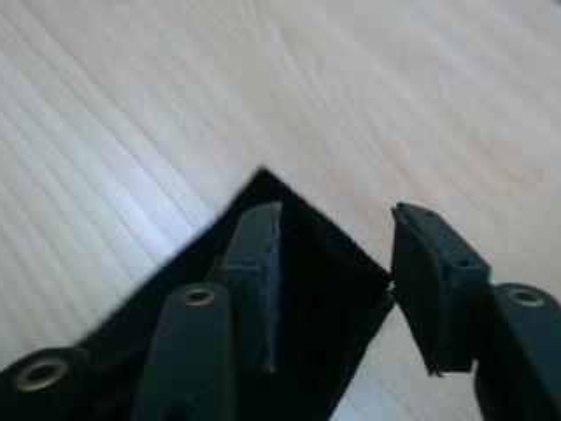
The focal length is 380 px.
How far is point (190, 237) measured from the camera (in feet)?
0.49

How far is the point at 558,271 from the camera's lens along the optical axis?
0.17 meters

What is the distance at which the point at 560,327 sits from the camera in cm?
5.8

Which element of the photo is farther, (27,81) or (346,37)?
(346,37)

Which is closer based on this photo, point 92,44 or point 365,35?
point 92,44

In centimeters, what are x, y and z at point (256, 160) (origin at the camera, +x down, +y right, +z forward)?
(-2.3, -1.0, 17.3)

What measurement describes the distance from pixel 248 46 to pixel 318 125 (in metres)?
0.06

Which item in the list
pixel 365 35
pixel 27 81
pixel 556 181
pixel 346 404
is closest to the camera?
pixel 346 404

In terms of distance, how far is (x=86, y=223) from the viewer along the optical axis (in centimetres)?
14.7

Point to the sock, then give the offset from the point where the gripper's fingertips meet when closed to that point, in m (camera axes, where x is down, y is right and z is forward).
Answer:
[319, 297], offset (0.025, -0.002, 0.025)

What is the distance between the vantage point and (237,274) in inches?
2.86

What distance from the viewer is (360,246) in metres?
0.16

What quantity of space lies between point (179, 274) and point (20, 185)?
71 millimetres

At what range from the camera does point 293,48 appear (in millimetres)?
211

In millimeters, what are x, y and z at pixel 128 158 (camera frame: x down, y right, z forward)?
(-22, -63, 163)

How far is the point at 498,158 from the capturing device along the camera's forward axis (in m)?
0.20

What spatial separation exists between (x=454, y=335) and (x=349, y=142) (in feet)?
0.42

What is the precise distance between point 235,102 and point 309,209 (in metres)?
0.07
